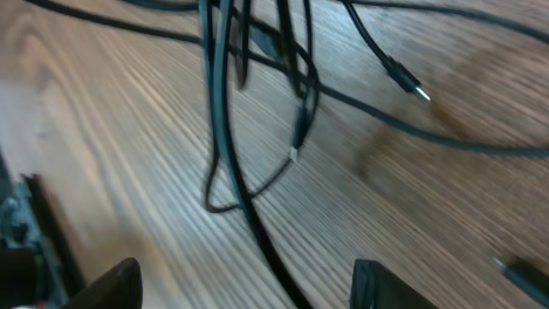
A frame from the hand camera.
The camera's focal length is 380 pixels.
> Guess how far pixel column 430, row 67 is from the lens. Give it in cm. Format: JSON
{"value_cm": 20.2}
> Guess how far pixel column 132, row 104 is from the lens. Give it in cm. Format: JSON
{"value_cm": 36.5}
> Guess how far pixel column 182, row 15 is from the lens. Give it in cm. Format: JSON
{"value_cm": 32.7}
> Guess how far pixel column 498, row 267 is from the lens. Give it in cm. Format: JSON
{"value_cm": 17.9}
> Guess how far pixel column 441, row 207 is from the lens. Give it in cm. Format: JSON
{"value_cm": 19.4}
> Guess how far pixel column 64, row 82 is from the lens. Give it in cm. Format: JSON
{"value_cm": 46.1}
